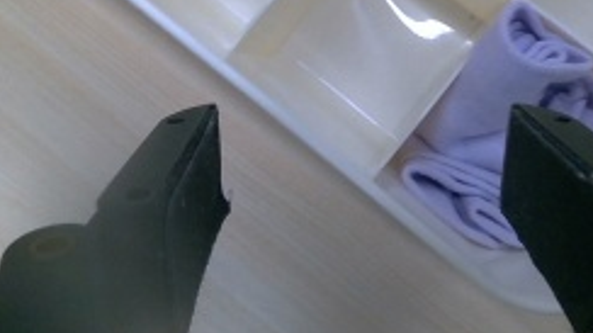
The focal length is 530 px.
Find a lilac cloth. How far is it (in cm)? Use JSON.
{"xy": [523, 66], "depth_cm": 14.0}
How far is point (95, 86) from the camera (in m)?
0.220
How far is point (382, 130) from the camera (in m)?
0.203
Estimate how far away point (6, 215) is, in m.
0.227
